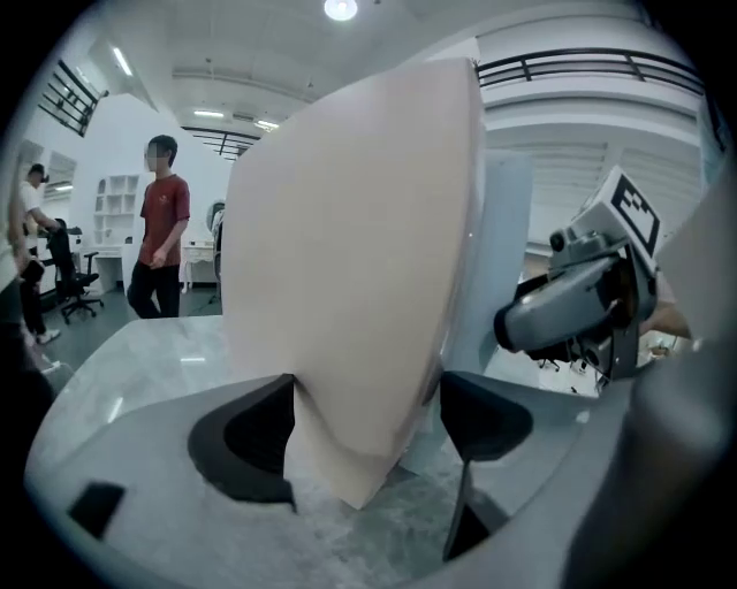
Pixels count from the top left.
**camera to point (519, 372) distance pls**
14.9 inches, roughly.

